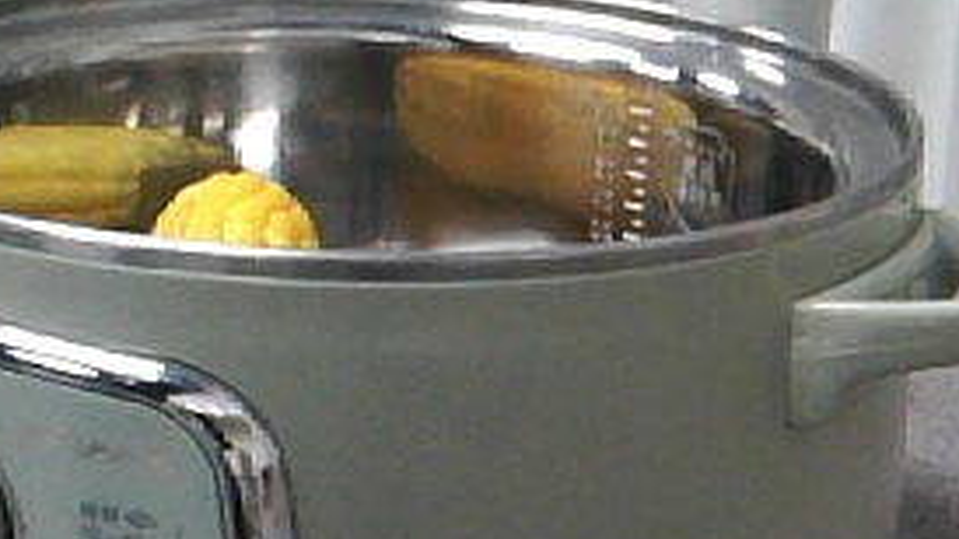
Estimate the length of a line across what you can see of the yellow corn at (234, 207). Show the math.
Actual size ~ 3.5 cm
Edges: (167, 204), (311, 212)
Size in the image = sqrt((311 - 167)**2 + (212 - 204)**2) = 144 px
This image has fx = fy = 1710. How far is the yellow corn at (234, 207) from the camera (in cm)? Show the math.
Distance = focal length * actual size / size in the image = 1710 * 3.5 / 144 = 41.6 cm
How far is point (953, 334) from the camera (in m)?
0.300
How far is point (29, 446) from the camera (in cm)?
27.6
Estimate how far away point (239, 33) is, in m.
0.456
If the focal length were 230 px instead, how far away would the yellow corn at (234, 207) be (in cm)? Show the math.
Distance = focal length * actual size / size in the image = 230 * 3.5 / 144 = 5.6 cm
